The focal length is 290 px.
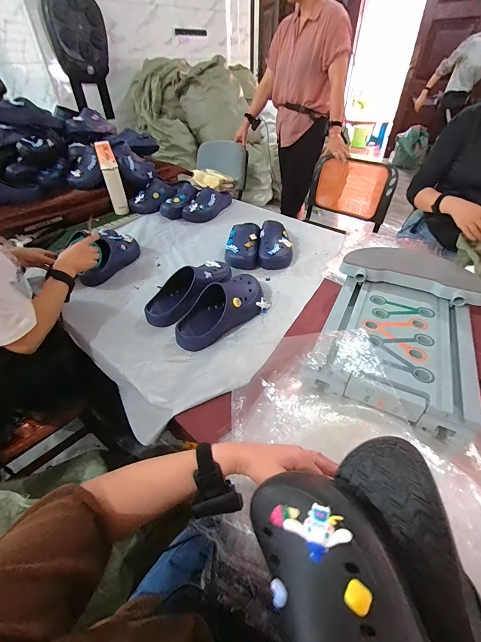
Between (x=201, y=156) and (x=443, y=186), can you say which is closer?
(x=443, y=186)

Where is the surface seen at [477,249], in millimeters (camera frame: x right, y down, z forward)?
(879, -265, 1078)

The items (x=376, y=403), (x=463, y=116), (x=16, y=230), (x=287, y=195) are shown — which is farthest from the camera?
(x=287, y=195)

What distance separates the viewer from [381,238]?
1.19 metres

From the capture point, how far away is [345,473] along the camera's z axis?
34.4cm

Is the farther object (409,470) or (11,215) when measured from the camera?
(11,215)

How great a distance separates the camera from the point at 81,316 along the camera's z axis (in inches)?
31.93

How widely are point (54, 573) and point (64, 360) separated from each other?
717mm

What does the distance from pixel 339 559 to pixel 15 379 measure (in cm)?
90.7

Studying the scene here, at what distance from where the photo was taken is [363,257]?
84.7cm

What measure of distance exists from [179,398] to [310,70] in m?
1.92

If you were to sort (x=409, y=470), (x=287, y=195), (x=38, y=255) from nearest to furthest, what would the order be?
(x=409, y=470), (x=38, y=255), (x=287, y=195)

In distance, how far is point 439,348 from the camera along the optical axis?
61.4cm

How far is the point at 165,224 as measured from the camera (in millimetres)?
1283

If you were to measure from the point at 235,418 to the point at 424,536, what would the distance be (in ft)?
0.97

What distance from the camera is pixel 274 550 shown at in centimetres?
28.7

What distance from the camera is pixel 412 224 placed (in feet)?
4.31

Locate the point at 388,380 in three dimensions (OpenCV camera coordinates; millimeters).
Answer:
(276, 111, 544)

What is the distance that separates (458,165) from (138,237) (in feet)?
4.17

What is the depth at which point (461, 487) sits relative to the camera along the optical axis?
0.41 meters

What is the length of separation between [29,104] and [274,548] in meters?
1.77

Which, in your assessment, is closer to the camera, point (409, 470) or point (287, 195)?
point (409, 470)

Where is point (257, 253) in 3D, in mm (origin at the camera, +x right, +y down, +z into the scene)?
(59, -227, 982)
